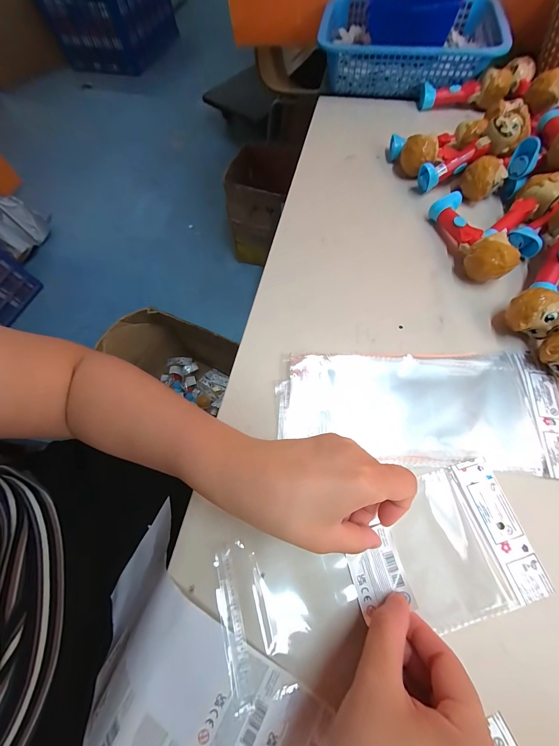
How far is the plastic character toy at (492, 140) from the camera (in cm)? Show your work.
Edges: (417, 190), (529, 115)
Real size ≈ 17.2 cm
Size in pixels = √((529 − 417)² + (190 − 115)²) = 135 px
Focal length ≈ 270 px
Distance from the camera = focal length × real size / size in pixels = 270 × 17.2 / 135 = 34.4 cm
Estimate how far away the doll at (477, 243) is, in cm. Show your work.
Edges: (448, 194), (501, 277)
Real size ≈ 11.5 cm
Size in pixels = √((501 − 448)² + (277 − 194)²) = 98 px
Distance from the camera = focal length × real size / size in pixels = 270 × 11.5 / 98 = 31.7 cm
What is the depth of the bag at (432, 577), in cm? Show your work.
Edges: (222, 626), (519, 519)
Real size ≈ 24.1 cm
Size in pixels = √((519 − 222)² + (626 − 519)²) = 316 px
Distance from the camera = focal length × real size / size in pixels = 270 × 24.1 / 316 = 20.6 cm
